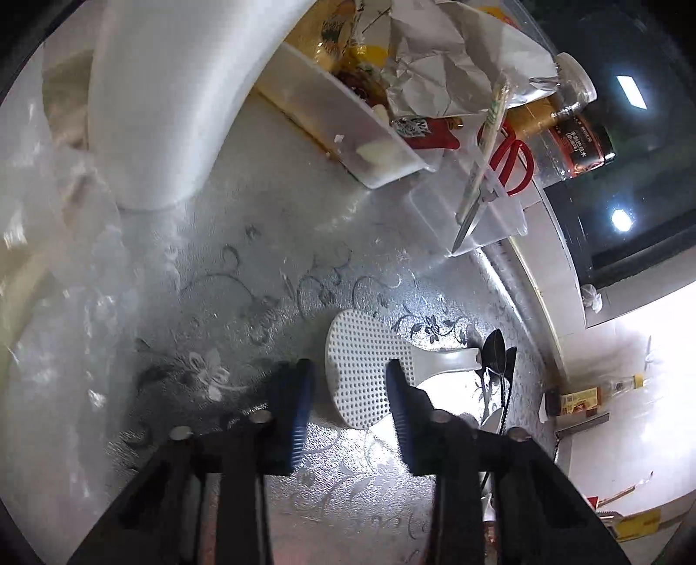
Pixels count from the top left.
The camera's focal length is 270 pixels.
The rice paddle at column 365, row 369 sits 5.7in from the camera.
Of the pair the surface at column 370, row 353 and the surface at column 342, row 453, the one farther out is the surface at column 370, row 353.
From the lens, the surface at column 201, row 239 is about 4.5in away.
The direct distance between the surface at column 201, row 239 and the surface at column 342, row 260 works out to 3.5in.
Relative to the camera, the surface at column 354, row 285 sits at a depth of 6.7in.
